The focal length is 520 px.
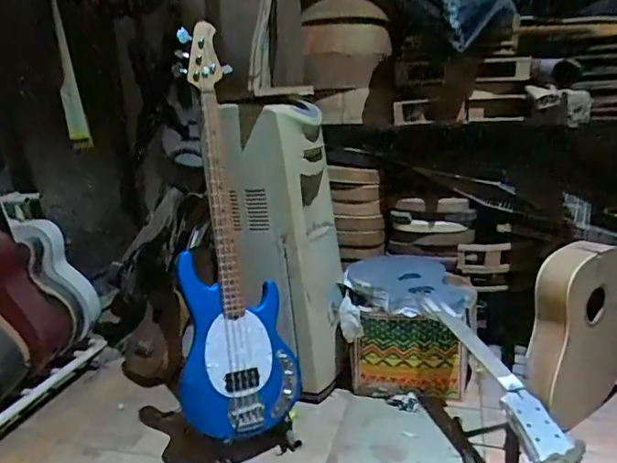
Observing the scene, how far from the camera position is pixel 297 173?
1.488 m

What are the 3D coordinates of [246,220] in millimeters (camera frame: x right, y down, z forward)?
(-174, -32, 1454)

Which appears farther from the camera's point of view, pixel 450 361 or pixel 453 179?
pixel 453 179

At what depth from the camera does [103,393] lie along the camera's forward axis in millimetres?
1738

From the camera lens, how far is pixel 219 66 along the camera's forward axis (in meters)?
1.412

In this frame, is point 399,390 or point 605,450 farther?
point 399,390

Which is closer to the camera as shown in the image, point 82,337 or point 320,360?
point 320,360

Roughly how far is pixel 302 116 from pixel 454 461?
1014 millimetres

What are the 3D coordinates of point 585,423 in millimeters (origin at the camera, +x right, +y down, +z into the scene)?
(765, 530, 1431)

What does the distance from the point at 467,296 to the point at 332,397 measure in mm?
516

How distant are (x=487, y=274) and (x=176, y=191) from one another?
4.085 feet

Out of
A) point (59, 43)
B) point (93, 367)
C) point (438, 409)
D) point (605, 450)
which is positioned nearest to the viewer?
point (605, 450)

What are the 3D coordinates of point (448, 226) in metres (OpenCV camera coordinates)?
(0.490, -0.018, 1.818)

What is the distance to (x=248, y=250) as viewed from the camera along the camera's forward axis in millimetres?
1476

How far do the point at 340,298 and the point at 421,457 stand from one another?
502 mm

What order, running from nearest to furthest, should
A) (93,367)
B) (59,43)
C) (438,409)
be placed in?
1. (438,409)
2. (59,43)
3. (93,367)

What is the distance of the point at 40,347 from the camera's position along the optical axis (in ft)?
5.328

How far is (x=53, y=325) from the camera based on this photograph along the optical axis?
1681 millimetres

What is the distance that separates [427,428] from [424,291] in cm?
38.5

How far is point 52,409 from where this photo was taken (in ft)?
5.525

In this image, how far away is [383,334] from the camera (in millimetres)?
1527

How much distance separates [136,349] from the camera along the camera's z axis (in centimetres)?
170.4

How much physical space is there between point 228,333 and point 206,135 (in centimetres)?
52.1
